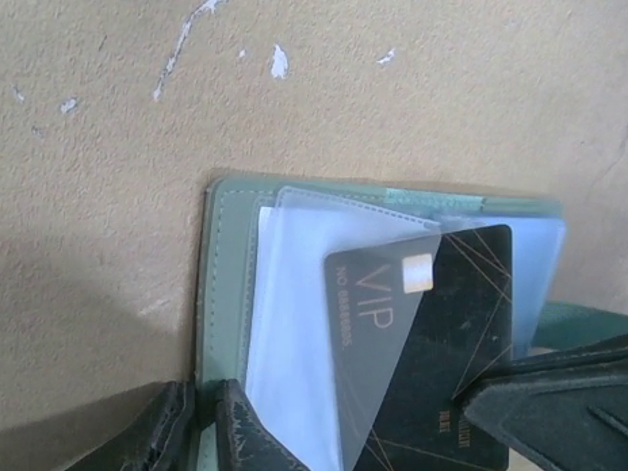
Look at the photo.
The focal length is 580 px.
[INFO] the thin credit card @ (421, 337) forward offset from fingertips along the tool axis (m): 0.03
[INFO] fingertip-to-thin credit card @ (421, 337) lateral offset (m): 0.07 to the right
